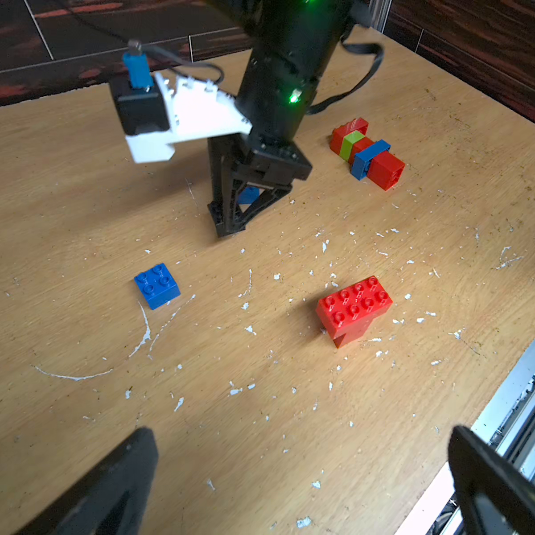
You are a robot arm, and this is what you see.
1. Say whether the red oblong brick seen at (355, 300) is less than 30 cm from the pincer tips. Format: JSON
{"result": true}
